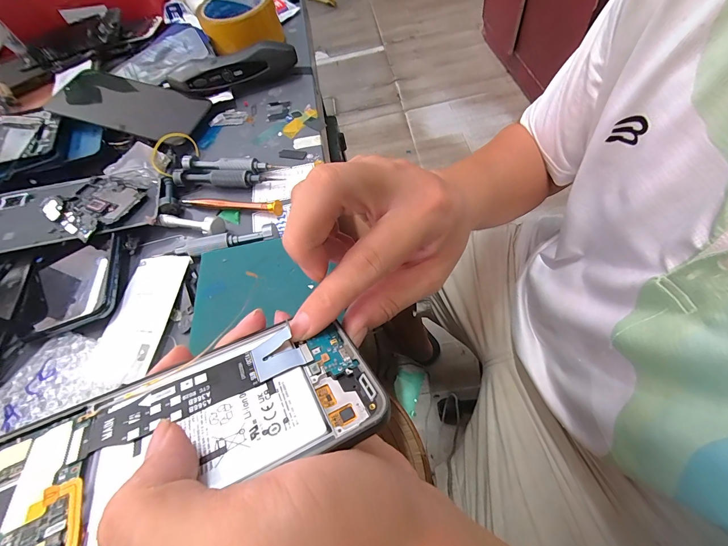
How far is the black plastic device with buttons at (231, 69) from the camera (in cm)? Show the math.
Edge pixels: (169, 87), (296, 52)
Physical size: about 15.1 cm
Apparent size = sqrt((296 - 169)^2 + (87 - 52)^2) = 132 px
Focal length: about 320 px
Depth = focal length * physical size / apparent size = 320 * 15.1 / 132 = 36.6 cm
